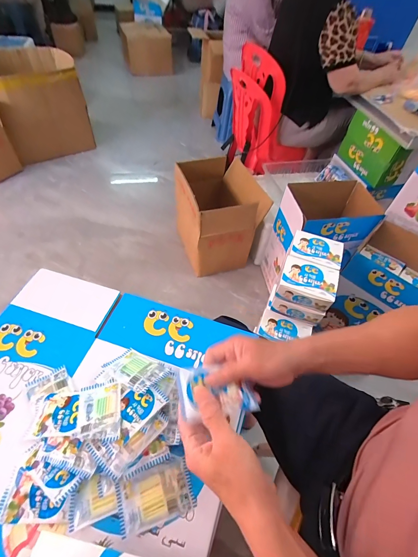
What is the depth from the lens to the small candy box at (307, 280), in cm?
77.6
